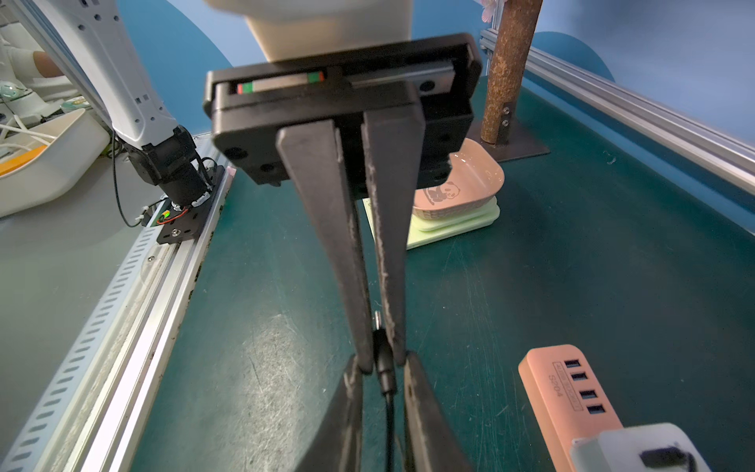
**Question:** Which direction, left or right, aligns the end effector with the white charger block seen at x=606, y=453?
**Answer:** right

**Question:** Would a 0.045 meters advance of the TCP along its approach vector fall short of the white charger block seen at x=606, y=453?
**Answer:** No.

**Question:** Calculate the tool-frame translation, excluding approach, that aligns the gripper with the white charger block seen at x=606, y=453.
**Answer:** 0.135 meters to the right and 0.096 meters down.

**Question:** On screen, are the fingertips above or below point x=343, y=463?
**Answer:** Above.

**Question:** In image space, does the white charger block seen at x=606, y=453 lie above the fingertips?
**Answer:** No.

